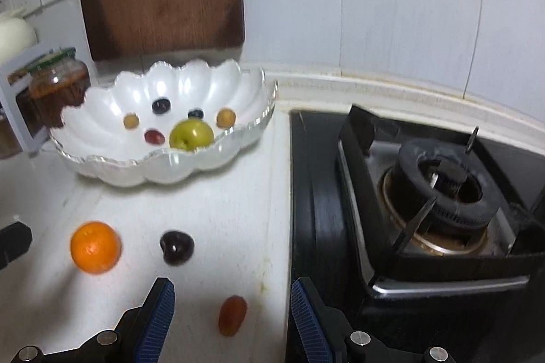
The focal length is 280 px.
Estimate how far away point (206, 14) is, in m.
0.340
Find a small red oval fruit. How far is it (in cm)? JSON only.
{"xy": [232, 312], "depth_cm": 18.3}
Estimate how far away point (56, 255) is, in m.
0.241
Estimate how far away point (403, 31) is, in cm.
32.1
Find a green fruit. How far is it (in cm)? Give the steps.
Position in the image: (191, 133)
Endpoints: (169, 134), (213, 134)
Size in the image = 213 - 169 = 44 px
True size: about 4.7 cm
Depth = focal length * true size / size in the image = 280 * 4.7 / 44 = 29.9 cm
